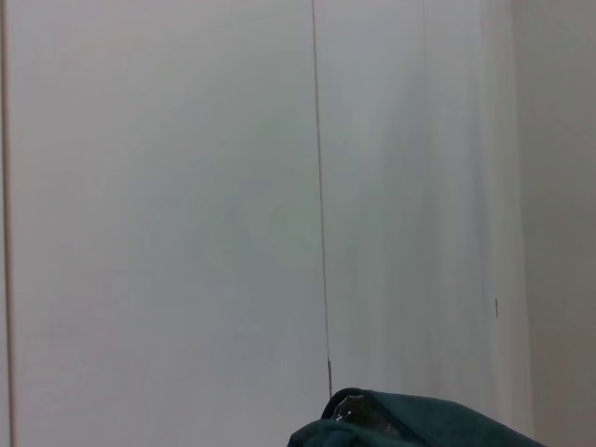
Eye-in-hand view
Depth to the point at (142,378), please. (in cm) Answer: 41.7 cm or so.
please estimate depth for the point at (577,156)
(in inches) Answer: About 56.0 in from the camera.
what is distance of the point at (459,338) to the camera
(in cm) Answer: About 101.4 cm.
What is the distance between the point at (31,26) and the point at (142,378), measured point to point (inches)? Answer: The distance is about 9.8 in.
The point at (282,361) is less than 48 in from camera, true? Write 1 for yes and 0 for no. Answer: 1
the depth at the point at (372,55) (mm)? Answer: 767 mm.
